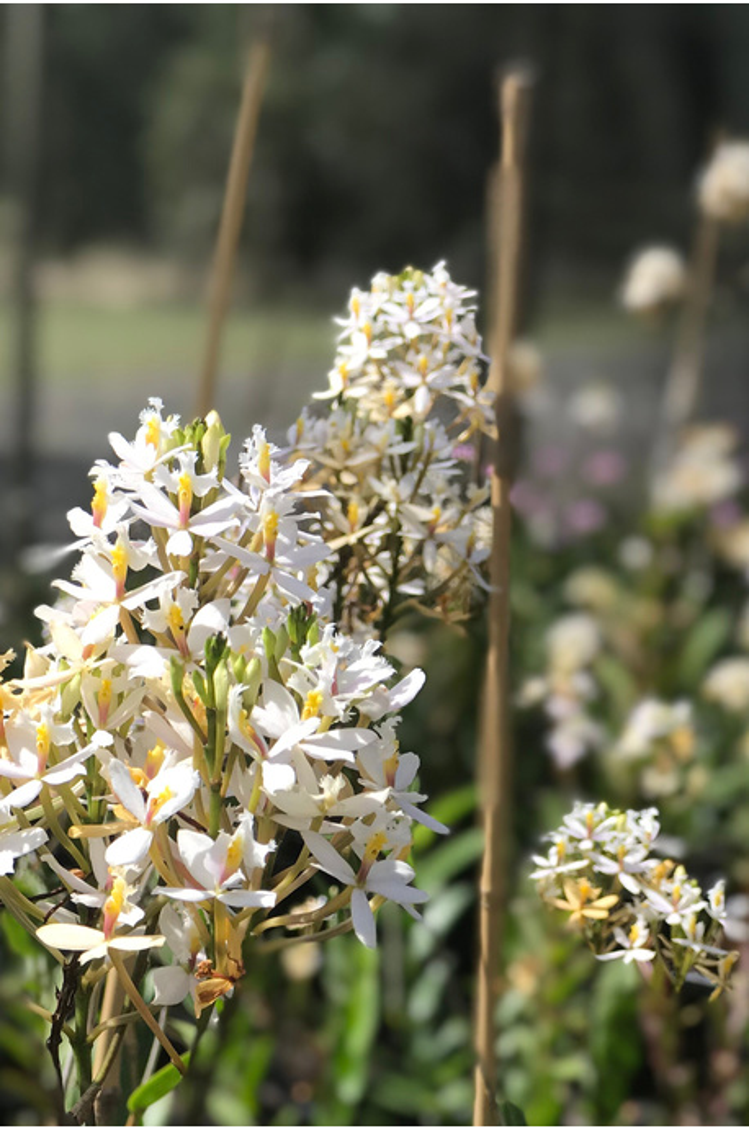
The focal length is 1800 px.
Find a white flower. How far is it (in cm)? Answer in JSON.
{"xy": [367, 883], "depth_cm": 39.0}
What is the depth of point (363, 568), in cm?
47.6
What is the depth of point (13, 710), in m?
0.397
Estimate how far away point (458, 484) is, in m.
0.489
